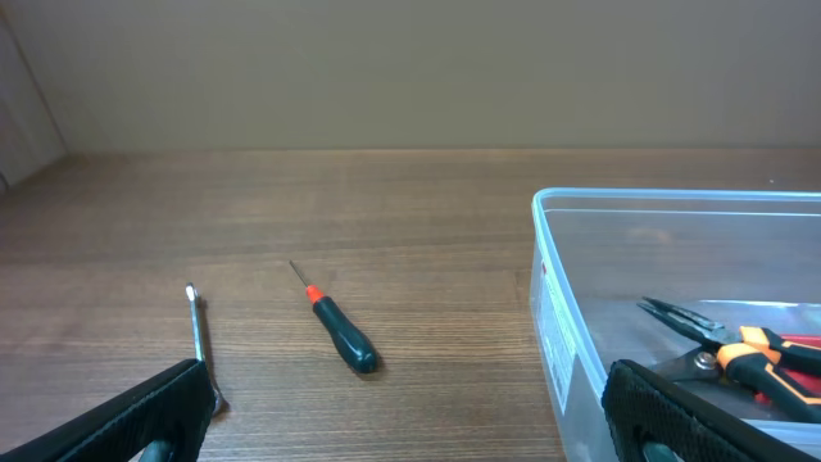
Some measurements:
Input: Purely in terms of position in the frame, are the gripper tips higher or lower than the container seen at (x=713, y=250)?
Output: lower
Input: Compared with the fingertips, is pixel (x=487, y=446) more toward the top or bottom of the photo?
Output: bottom
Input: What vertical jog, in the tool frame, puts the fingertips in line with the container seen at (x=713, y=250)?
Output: 0.080 m down
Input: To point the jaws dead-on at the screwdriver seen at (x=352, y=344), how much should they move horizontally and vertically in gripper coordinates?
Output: 0.041 m left, then 0.129 m down
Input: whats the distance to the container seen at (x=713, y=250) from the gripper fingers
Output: 0.323 m
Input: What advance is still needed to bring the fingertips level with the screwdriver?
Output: 0.159 m
